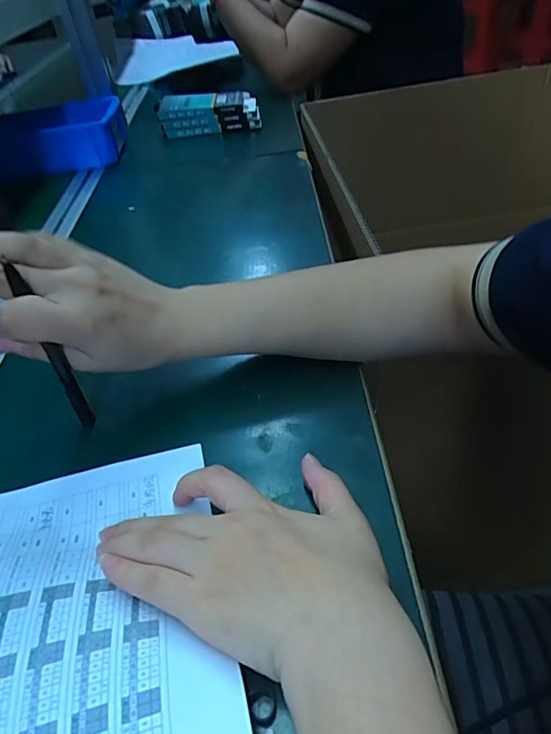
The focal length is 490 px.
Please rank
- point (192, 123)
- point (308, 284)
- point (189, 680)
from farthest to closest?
point (192, 123) > point (308, 284) > point (189, 680)

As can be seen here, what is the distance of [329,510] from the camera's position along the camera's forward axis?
0.27 metres

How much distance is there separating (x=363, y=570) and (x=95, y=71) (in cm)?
83.4

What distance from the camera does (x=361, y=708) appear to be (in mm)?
171

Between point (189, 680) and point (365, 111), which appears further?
point (365, 111)

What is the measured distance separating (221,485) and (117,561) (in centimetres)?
6.4

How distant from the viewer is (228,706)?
0.20 metres

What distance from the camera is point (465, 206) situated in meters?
1.05

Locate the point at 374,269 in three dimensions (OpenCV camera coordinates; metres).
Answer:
(0.074, -0.073, 0.365)

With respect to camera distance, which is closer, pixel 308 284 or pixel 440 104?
pixel 308 284

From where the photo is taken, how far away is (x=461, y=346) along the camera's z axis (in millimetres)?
358

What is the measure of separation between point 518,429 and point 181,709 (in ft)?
1.49

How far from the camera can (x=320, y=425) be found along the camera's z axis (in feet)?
1.12

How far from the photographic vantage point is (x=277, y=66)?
0.93 meters

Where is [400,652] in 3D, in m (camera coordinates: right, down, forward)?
(0.048, 0.109, 0.187)

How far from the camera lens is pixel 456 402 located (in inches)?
21.45

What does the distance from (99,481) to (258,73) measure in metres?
0.92

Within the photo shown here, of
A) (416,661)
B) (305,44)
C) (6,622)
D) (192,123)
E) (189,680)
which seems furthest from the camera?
(305,44)

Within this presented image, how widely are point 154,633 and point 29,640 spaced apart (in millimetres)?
58

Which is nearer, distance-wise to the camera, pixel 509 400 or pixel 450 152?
pixel 509 400

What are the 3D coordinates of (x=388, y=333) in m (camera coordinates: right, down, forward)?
(0.083, -0.024, 0.357)

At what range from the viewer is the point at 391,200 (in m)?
1.02

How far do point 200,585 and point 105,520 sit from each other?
0.329 ft
